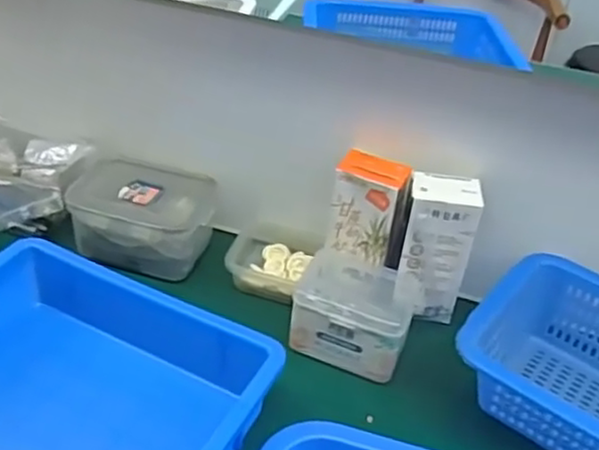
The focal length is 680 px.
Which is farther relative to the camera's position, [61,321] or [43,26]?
[43,26]

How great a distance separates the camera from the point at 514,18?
5.641ft

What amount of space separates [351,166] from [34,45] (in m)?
0.45

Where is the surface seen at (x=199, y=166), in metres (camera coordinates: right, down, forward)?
(-0.099, -0.058, 0.666)

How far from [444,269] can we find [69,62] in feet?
1.69

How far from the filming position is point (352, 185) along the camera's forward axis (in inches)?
21.76

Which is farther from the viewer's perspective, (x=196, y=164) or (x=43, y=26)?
(x=43, y=26)

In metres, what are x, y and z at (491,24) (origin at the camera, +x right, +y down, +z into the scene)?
(0.265, -0.278, 0.954)

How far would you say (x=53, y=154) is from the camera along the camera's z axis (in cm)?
64.8

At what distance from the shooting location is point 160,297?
0.52 metres

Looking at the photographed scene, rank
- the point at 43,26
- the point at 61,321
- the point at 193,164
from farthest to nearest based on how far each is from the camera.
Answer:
the point at 43,26, the point at 193,164, the point at 61,321

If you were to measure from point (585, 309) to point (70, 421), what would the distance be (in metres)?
0.42

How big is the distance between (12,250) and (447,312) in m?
0.37

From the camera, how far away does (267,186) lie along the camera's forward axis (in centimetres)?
67.4

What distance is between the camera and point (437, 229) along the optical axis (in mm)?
549

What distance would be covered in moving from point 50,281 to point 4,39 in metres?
0.36

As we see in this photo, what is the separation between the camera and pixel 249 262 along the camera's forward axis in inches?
25.16

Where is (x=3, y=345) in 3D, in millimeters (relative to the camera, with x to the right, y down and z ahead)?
(-235, 95, 533)

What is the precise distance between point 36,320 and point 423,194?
333 millimetres

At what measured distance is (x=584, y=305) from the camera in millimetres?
573

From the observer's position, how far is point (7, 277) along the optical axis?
1.788ft

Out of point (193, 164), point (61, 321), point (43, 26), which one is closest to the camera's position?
point (61, 321)
